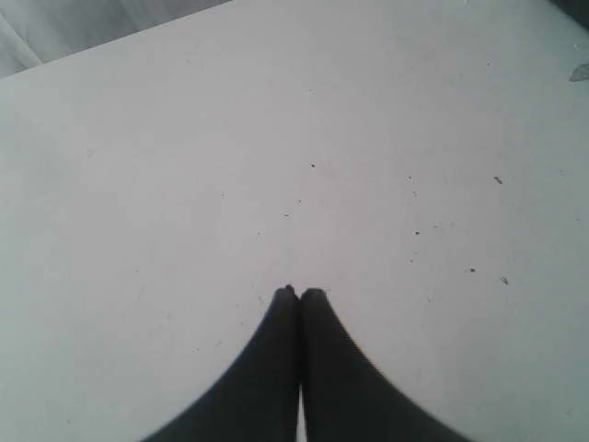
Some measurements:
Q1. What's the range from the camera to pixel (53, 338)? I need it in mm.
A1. 326 mm.

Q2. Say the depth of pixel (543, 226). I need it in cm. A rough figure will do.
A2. Approximately 28 cm.

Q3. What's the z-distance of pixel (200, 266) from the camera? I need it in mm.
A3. 335 mm from the camera.

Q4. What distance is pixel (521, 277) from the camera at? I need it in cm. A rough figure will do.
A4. About 26 cm.

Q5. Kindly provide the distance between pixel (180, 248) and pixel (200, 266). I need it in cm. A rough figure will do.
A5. Looks like 3 cm.

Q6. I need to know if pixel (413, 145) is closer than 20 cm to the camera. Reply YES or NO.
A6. NO

